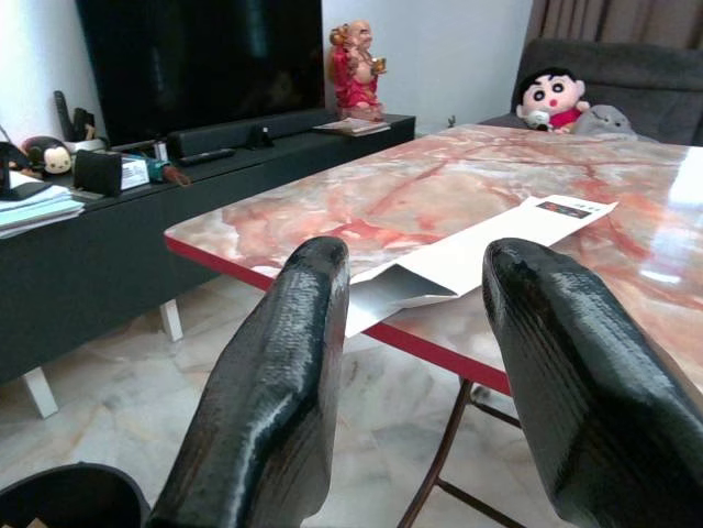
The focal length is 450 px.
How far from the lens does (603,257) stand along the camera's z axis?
16.85 inches

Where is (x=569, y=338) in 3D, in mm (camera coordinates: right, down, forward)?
(31, 12, 63)

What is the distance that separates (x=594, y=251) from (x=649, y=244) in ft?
0.215

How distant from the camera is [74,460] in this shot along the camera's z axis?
105.9cm

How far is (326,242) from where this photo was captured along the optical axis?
0.091m

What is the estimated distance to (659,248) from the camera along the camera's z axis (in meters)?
0.448

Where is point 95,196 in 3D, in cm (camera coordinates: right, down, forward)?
(-62.8, -14.1, 108.7)

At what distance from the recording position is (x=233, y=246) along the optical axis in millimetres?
458

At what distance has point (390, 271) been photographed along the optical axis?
1.157ft

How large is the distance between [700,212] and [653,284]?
0.793 ft

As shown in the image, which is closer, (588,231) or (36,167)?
(588,231)

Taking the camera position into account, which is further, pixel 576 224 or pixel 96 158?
pixel 96 158

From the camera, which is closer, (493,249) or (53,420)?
(493,249)

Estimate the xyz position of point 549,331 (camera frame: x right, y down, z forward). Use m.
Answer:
(0.030, 0.012, 0.067)

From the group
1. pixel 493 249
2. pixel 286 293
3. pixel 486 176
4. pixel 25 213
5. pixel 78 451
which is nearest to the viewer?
pixel 286 293

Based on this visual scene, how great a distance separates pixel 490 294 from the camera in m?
0.096

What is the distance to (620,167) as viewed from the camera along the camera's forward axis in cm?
73.6

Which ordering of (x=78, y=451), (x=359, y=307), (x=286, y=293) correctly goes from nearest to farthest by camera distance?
(x=286, y=293), (x=359, y=307), (x=78, y=451)

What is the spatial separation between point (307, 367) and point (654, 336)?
34.1 centimetres

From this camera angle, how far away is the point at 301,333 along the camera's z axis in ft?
0.205

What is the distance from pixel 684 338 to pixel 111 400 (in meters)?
1.343

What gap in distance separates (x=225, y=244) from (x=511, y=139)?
714mm

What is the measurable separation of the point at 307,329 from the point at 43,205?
108.2 centimetres
